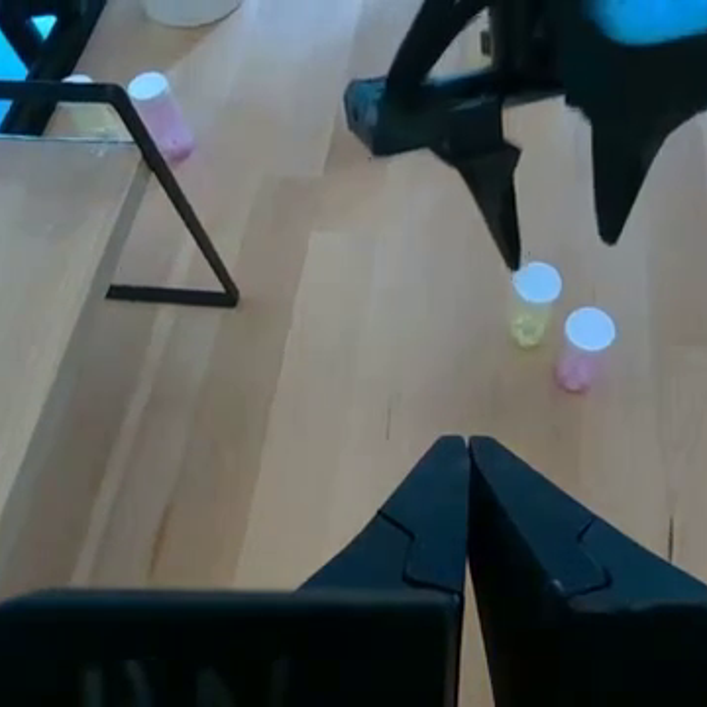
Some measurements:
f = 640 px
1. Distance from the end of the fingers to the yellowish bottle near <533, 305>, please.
Around 25.8 centimeters.
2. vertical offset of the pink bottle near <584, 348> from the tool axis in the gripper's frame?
Down by 5.3 centimeters.
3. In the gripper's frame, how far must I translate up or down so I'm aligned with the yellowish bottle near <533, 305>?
Down by 3.8 centimeters.
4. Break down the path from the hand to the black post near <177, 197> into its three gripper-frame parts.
Left by 13.3 centimeters / up by 2.1 centimeters / forward by 24.8 centimeters.
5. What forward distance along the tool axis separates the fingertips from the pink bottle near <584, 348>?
Around 22.0 centimeters.
